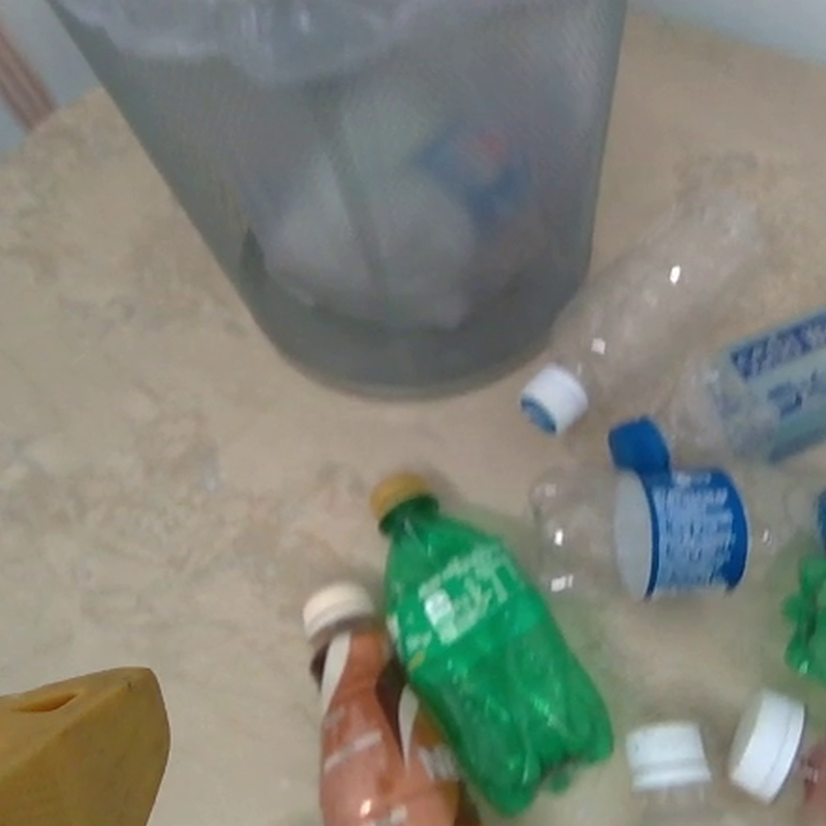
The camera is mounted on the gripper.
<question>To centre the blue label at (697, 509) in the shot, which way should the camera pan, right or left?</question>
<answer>right</answer>
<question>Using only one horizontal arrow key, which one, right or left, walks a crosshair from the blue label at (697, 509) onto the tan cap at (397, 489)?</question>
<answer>left</answer>
